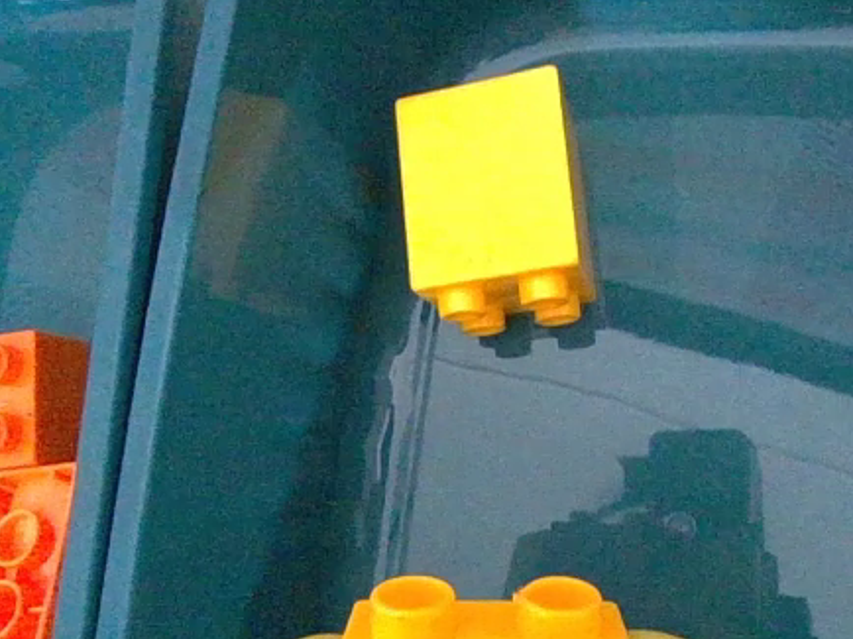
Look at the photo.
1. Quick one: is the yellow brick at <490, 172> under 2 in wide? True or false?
true
